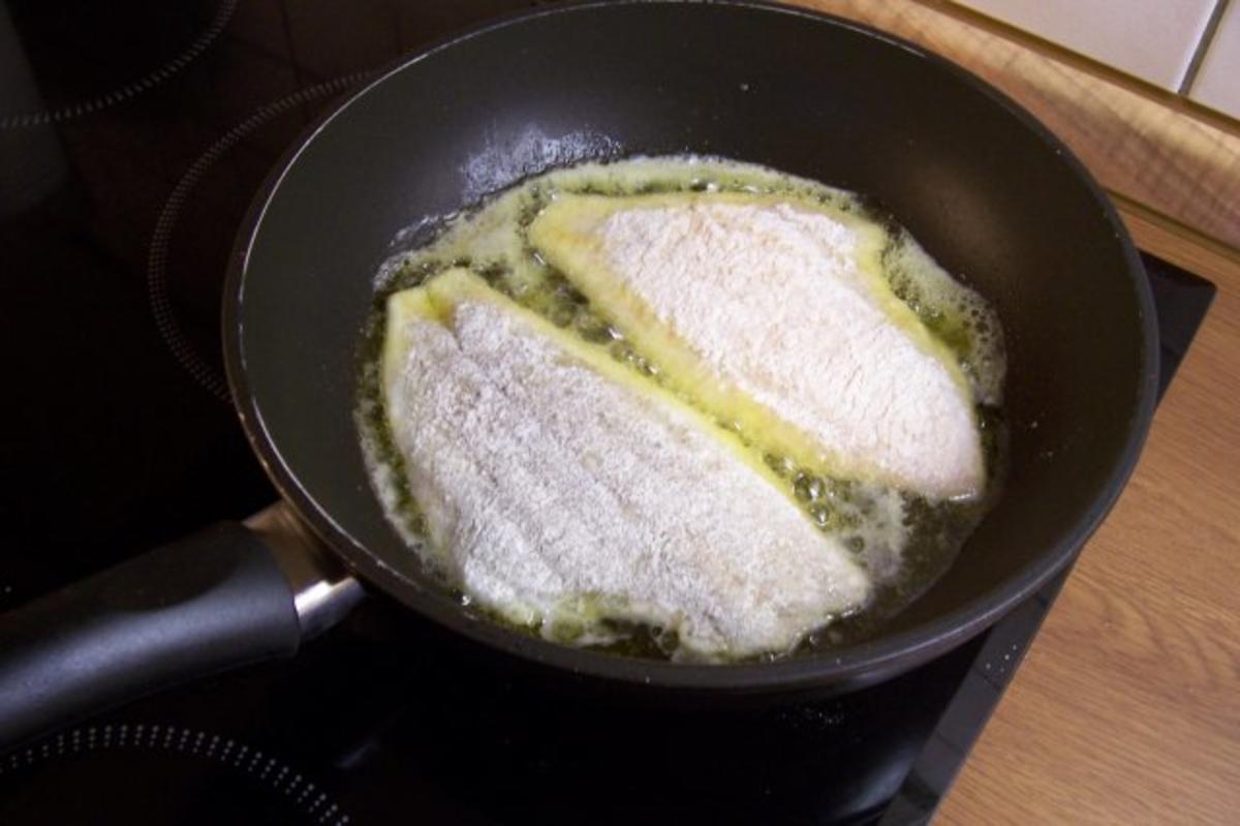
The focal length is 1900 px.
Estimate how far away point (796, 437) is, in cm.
59.0
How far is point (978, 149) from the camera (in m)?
0.623
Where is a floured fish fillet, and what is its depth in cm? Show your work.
Position in the image: (590, 485)
Edge pixels: (385, 352), (813, 626)
Size in the image = sqrt((813 - 385)^2 + (626 - 352)^2) = 508 px
True size: about 15.0 cm
Depth = focal length * true size / size in the image = 1900 * 15.0 / 508 = 56.1 cm
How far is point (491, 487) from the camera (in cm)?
56.0
